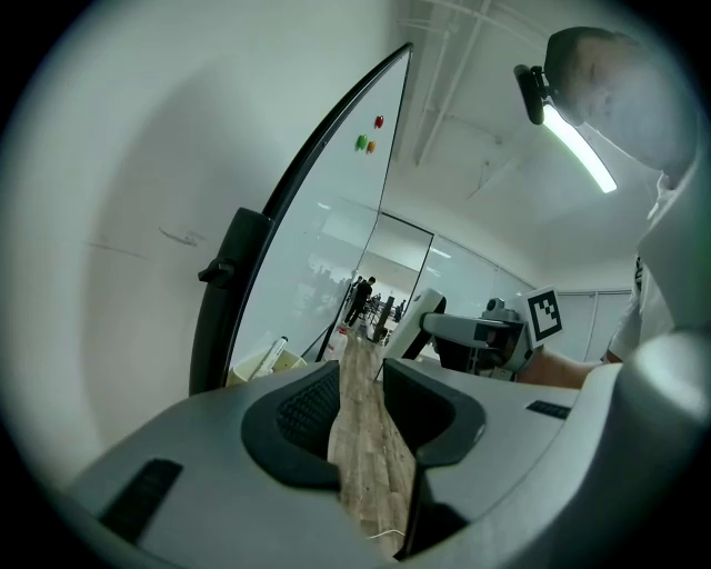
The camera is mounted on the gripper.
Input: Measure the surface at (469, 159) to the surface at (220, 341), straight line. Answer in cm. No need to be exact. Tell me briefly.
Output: The 3D distance between the surface at (469, 159) and the surface at (220, 341) comes to 332 centimeters.
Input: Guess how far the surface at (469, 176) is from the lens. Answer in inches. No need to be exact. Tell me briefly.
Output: From the viewpoint of this photo, the surface at (469, 176) is 88 inches away.
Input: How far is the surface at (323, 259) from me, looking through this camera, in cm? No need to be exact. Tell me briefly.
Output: The distance between the lens and the surface at (323, 259) is 38 centimeters.
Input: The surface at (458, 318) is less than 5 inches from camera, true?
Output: No
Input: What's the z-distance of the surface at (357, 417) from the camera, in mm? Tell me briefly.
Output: The camera is separated from the surface at (357, 417) by 1363 millimeters.
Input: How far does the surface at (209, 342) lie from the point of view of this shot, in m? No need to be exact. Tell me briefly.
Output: The distance between the lens and the surface at (209, 342) is 0.12 meters.
